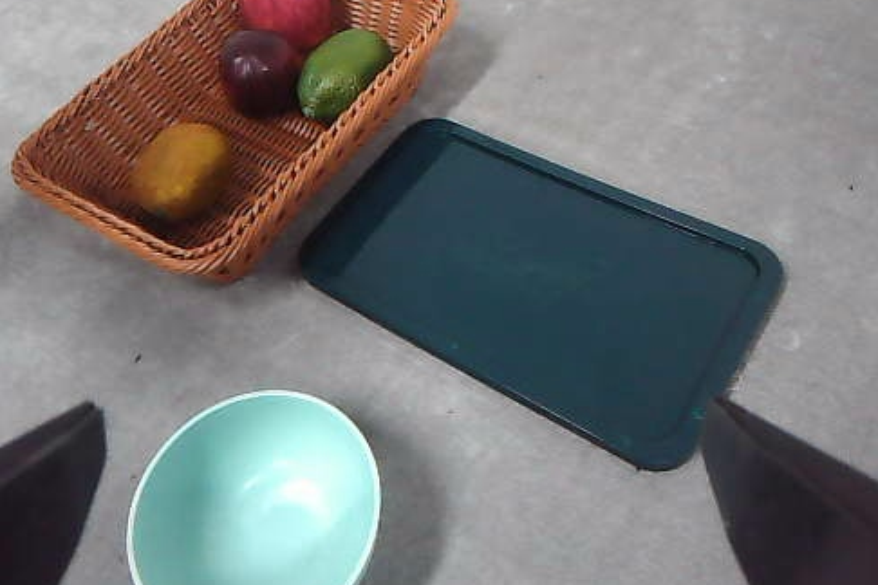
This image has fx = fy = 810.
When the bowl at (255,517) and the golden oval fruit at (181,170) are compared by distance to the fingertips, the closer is the bowl.
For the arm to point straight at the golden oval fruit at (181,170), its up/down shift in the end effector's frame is 3.3 in down.
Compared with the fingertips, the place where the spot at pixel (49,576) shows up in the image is lower.
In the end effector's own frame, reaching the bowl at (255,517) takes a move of 3.0 in to the left, 8.8 in down and 9.4 in forward.
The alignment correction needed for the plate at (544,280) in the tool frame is 3.4 in to the right and 5.4 in down.
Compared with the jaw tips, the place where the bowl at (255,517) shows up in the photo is lower.
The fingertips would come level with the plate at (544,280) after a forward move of 13.7 in.
